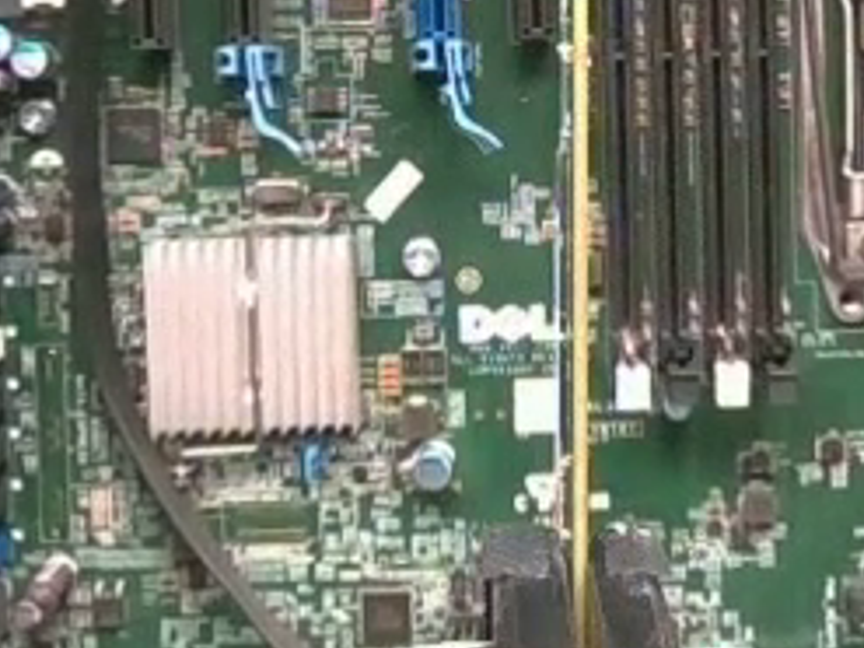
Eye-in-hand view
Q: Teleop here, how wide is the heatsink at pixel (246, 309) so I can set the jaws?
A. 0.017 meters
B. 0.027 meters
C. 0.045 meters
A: C
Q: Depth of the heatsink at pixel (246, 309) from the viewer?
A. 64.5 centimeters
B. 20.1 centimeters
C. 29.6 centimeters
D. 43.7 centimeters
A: C
